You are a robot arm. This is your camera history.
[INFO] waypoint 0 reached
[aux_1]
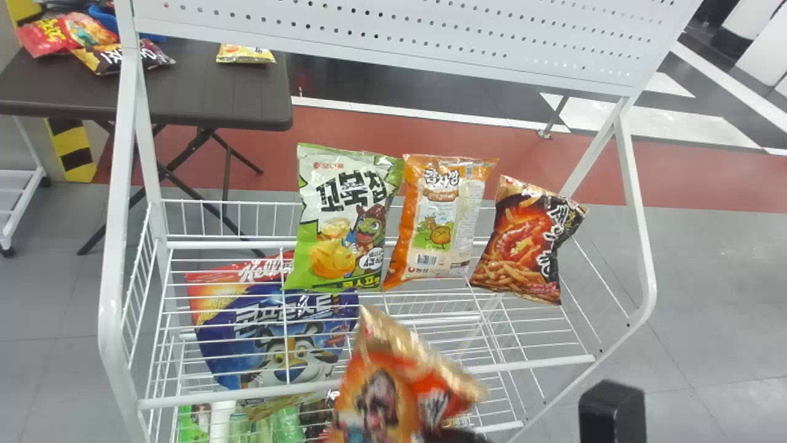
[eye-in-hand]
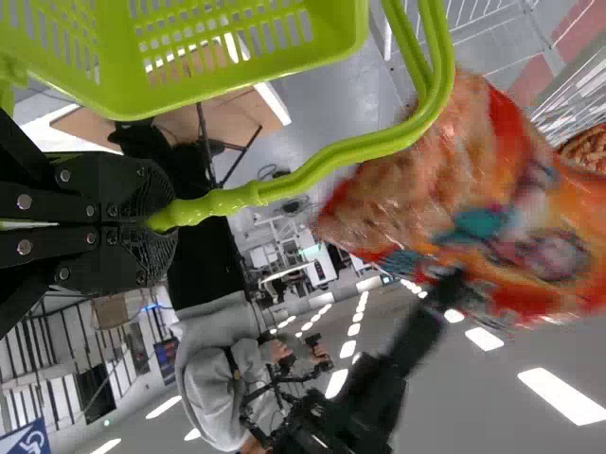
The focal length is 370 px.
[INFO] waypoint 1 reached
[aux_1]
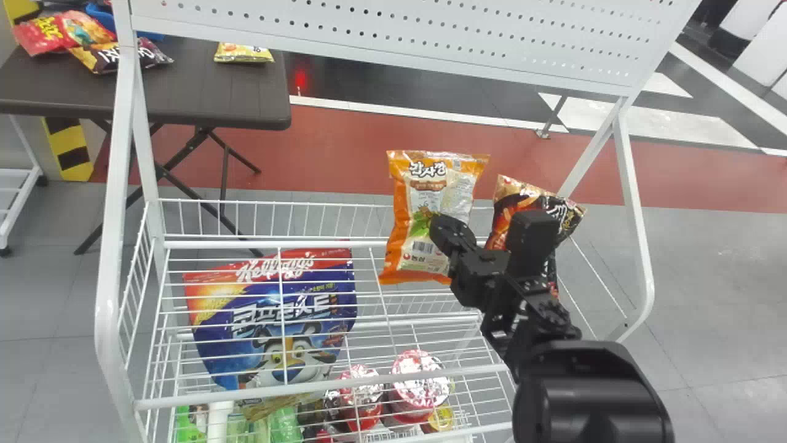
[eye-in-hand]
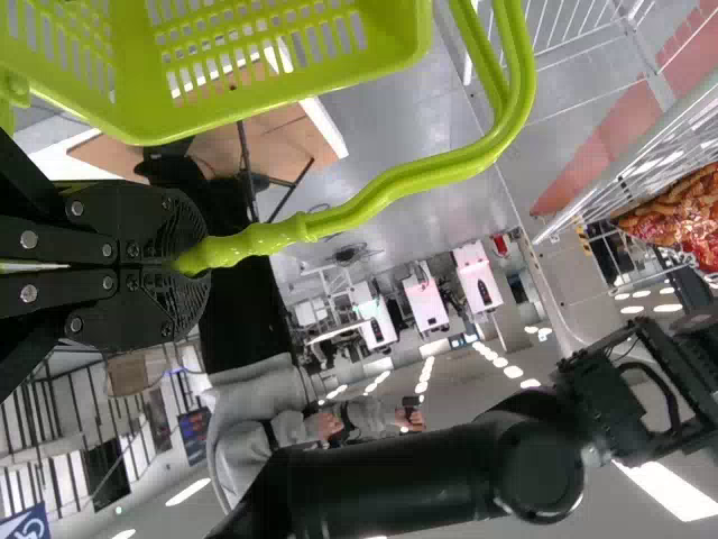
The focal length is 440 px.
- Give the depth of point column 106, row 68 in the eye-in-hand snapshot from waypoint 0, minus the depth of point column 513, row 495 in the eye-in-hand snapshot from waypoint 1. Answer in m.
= -0.06
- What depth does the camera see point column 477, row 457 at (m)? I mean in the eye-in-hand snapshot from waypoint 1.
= 0.36
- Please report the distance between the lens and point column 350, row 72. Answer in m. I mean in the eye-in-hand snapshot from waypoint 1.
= 0.34
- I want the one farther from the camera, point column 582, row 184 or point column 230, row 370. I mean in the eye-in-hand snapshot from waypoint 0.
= point column 230, row 370
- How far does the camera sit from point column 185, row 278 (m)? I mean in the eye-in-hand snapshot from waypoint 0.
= 1.57
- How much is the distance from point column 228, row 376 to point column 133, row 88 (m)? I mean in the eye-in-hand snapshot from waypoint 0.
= 1.39
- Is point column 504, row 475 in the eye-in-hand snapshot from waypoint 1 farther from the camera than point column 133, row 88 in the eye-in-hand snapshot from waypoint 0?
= Yep.
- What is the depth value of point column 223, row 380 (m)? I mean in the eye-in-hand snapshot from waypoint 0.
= 1.46
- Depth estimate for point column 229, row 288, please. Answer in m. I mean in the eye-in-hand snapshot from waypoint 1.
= 1.58
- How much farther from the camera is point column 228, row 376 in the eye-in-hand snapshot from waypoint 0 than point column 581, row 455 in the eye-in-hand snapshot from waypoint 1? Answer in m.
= 1.13
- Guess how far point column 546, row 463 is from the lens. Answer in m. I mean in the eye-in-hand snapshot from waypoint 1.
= 0.34
